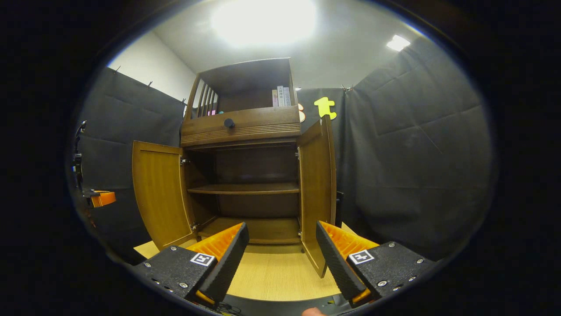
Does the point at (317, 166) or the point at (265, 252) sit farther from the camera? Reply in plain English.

Comparing how far the point at (317, 166) and the point at (265, 252) are from the camera, the farther is the point at (265, 252).

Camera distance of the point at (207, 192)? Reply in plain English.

In camera coordinates, the point at (207, 192) has a depth of 22.4 inches.

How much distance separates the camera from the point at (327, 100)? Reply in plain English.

Looking through the camera, the point at (327, 100) is about 52.5 inches away.

